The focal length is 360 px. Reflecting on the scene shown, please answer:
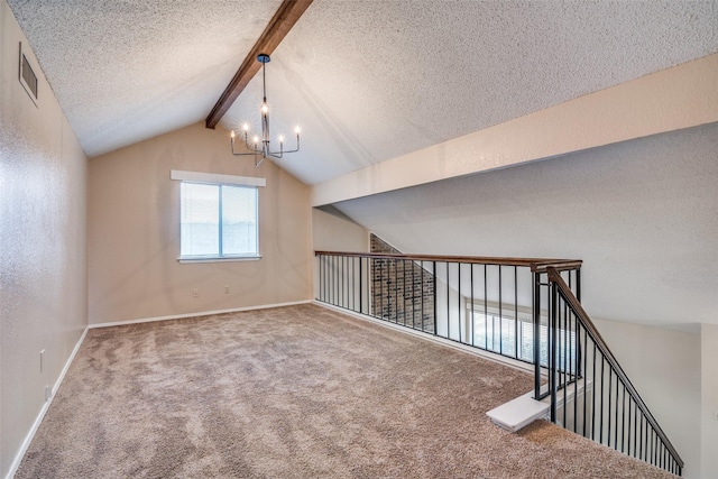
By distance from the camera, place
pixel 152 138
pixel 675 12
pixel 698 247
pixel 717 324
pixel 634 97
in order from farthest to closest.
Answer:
pixel 152 138, pixel 717 324, pixel 698 247, pixel 634 97, pixel 675 12

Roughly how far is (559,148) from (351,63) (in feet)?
5.73

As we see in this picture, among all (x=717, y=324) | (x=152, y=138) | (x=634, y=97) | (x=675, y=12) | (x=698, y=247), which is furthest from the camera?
(x=152, y=138)

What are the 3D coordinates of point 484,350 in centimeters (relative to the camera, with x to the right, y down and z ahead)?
(116, 103, 333)

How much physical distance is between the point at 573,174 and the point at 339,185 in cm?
302

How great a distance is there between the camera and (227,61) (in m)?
3.18

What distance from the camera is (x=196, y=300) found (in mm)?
5078

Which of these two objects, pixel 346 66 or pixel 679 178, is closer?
pixel 679 178

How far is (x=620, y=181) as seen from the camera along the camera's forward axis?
8.93ft

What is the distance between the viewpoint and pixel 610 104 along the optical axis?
2.28m

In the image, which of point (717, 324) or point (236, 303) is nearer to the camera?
point (717, 324)

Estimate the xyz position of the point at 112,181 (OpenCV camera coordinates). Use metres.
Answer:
(-3.12, -0.74, 4.54)

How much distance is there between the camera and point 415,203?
15.0 ft

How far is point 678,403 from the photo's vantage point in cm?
399

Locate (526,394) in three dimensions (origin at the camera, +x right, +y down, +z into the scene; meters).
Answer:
(1.14, 1.05, 2.44)

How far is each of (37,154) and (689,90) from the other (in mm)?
3860

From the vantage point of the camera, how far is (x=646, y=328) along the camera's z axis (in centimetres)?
417

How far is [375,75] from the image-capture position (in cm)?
300

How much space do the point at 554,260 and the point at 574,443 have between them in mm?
1128

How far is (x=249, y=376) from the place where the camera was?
2.88 m

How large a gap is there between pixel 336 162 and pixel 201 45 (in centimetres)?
226

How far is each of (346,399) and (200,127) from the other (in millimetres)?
4340

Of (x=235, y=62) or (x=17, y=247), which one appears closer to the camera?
(x=17, y=247)
